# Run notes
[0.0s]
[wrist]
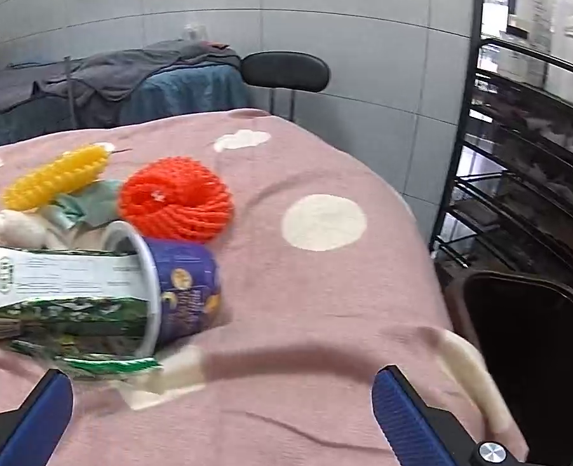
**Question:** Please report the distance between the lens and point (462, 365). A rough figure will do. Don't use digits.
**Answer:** Nineteen centimetres.

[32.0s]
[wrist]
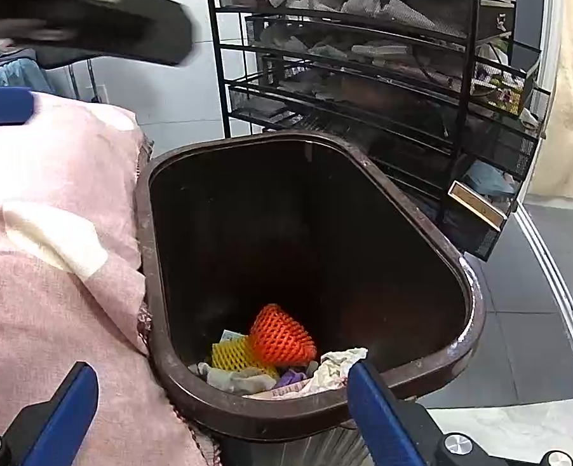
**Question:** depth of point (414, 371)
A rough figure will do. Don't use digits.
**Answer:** Eighteen centimetres.

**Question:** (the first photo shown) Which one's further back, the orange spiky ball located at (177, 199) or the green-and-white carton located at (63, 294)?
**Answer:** The orange spiky ball.

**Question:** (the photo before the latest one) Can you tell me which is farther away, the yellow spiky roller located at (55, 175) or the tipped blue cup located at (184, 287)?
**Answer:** The yellow spiky roller.

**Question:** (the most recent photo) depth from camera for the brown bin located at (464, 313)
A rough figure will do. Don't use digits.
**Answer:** Twenty-three centimetres.

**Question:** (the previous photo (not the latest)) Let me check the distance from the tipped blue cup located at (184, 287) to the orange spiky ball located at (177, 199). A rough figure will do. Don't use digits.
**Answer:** Ten centimetres.

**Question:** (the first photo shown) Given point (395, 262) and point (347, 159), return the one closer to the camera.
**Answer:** Point (395, 262).

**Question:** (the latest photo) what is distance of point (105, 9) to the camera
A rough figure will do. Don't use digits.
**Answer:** Six centimetres.

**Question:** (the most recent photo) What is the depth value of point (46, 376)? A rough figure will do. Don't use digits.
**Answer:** Thirteen centimetres.

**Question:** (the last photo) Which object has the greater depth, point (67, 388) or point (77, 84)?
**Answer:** Point (77, 84).

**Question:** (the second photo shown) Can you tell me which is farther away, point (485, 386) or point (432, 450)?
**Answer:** Point (485, 386).

